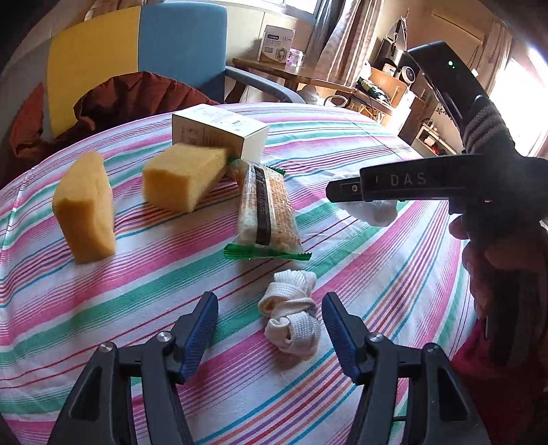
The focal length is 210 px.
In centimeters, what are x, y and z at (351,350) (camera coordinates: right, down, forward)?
(3.2, 4.3, 7.0)

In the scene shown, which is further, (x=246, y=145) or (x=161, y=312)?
(x=246, y=145)

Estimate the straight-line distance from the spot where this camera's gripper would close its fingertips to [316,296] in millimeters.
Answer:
36

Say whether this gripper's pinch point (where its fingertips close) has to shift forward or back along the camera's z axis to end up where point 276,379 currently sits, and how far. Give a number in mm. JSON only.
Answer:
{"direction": "back", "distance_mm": 29}

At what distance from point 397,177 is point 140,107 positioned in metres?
0.508

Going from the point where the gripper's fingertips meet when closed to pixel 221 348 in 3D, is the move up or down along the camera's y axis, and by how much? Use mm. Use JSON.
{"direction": "down", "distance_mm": 29}

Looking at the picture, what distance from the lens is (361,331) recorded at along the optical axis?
8.0cm

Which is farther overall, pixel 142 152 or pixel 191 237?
pixel 142 152

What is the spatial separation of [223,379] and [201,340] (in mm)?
34

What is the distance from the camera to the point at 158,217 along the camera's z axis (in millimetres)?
156

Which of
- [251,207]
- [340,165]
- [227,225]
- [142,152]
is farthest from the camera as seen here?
[340,165]

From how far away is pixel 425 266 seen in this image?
0.186 meters

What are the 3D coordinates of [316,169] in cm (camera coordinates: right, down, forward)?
(6.0, -8.8, 25.1)

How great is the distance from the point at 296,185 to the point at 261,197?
0.081 metres

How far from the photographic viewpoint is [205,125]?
175mm

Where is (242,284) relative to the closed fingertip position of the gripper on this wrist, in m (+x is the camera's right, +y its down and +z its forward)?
(-0.018, -0.005, 0.007)

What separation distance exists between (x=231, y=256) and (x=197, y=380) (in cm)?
7.8

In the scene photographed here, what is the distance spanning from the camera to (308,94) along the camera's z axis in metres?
0.838

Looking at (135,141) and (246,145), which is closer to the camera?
(246,145)

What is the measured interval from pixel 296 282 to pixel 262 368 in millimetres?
55

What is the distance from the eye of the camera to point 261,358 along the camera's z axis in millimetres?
109

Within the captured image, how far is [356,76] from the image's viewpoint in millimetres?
1154

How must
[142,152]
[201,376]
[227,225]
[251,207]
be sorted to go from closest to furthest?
[201,376]
[251,207]
[227,225]
[142,152]

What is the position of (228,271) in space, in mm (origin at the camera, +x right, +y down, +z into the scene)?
(-28, 22, 141)

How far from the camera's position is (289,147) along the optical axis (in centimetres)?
27.2

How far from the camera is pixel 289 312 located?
0.355ft

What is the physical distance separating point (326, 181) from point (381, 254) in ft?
0.356
